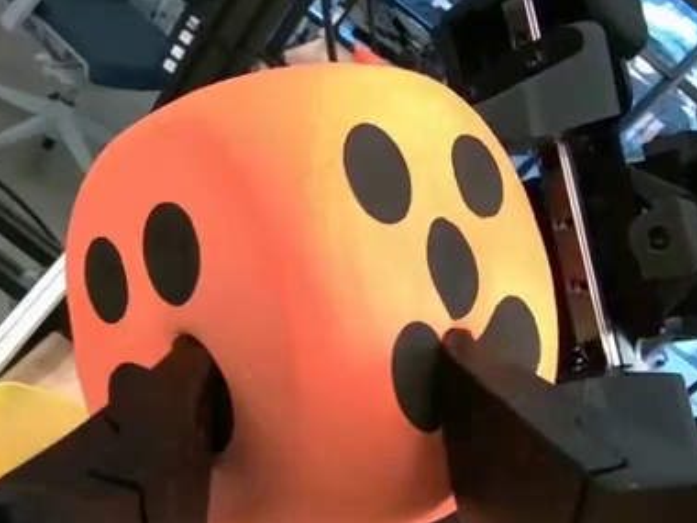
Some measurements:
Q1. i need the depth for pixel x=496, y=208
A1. It's roughly 4.6in from the lens.

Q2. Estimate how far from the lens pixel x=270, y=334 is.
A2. Roughly 3.5in.

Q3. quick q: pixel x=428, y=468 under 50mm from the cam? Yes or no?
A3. no

